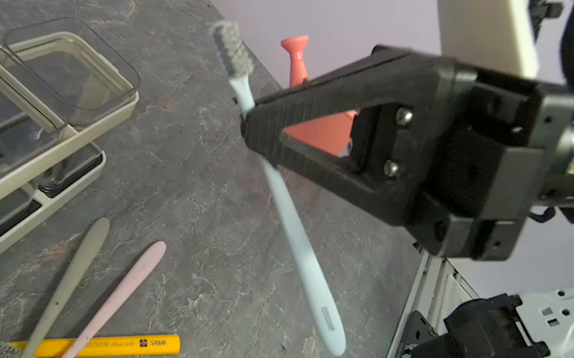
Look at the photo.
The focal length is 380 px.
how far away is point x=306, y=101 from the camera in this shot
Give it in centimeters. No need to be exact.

It's roughly 14 cm from the lens.

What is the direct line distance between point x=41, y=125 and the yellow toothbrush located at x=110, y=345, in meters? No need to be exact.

Somewhere around 0.16 m.

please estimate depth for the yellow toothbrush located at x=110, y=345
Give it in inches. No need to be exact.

Around 10 in.

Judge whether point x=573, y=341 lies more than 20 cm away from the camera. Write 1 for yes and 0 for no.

1

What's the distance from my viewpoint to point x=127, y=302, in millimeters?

Its depth is about 298 mm.

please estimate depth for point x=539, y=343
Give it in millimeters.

About 378 mm from the camera.

